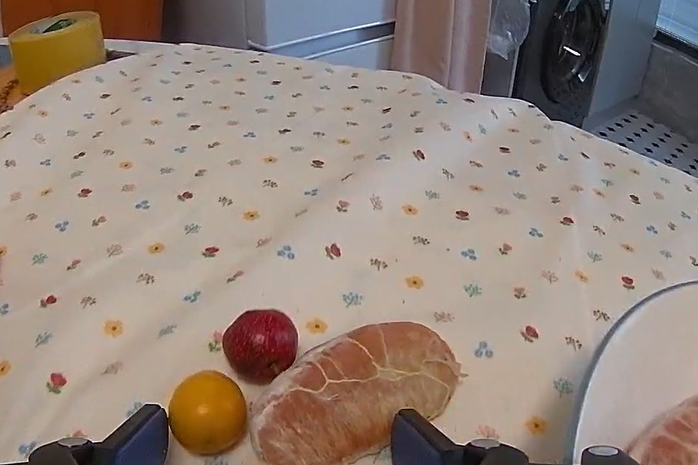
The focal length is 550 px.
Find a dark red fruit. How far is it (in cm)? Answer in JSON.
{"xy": [259, 345], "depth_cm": 17.7}
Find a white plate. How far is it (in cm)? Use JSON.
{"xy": [619, 345], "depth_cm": 14.4}
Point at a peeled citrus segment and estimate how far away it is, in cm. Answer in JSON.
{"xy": [353, 398], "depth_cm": 15.4}
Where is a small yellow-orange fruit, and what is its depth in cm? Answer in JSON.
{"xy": [208, 412], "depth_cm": 15.7}
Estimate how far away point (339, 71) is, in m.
0.397
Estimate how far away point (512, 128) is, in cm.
33.1
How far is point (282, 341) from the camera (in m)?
0.179
